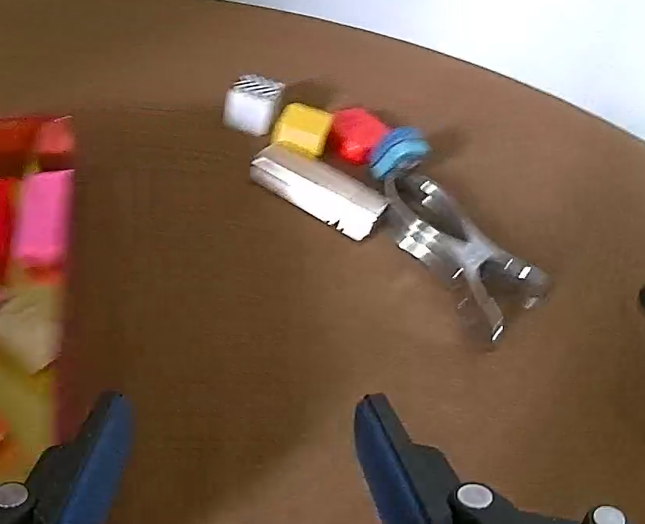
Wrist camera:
how far is the spot at 111,283 from the spot at 594,23 in real life
Round it. Roughly 62 centimeters in a straight line.
Depth to the spot at 130,360, please. Round it. The camera is 21 centimeters from the spot at 130,360.
What's farther from the viewpoint: the spot at 496,335 or the spot at 111,283? My answer is the spot at 496,335.
distance from camera to the spot at 338,375? Round it. The camera is 23 centimeters from the spot at 338,375.
Compare the depth of the spot at 594,23 and the spot at 498,170; which is closer to the camera? Pretty sure it's the spot at 498,170.
For this image, determine the depth of the spot at 229,182. Round it. I'd estimate 30 centimeters.
How far is the spot at 130,360 to the spot at 338,375? Round it. Straight line: 10 centimeters.
Work out how far the spot at 498,170 is from the spot at 496,335. Round it. Roughly 17 centimeters.
